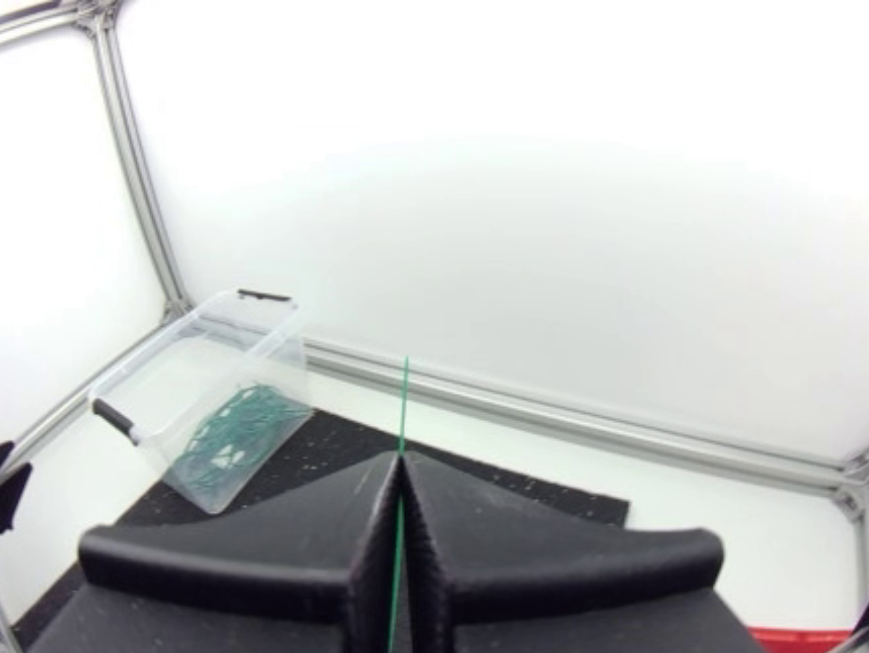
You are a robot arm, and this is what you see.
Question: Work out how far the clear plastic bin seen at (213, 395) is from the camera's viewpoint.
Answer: 47.4 cm.

